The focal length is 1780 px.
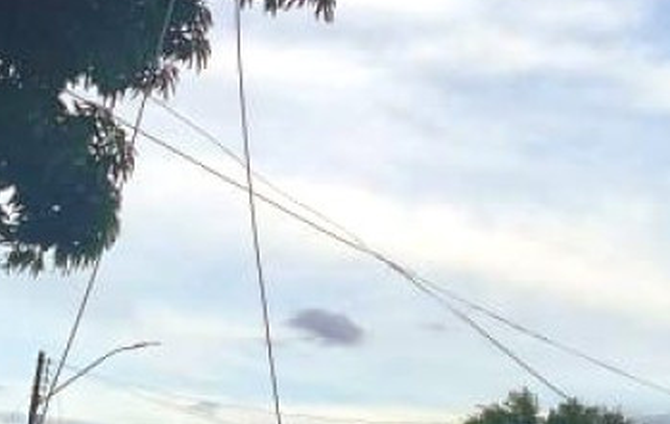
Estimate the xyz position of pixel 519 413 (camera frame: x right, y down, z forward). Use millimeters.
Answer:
(3068, 3361, 29466)

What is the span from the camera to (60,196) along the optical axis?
15291 millimetres

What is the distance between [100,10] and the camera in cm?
1436

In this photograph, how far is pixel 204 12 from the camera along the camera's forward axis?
15.5 meters

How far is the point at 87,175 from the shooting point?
15.1 metres

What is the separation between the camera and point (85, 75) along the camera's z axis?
48.5 feet

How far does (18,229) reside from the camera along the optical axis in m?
15.7

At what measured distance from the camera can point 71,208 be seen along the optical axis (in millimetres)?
15337

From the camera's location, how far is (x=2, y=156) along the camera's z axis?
50.5ft

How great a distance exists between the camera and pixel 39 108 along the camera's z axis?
14984mm

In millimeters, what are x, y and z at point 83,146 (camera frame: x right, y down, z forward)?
(-2082, -543, 15038)
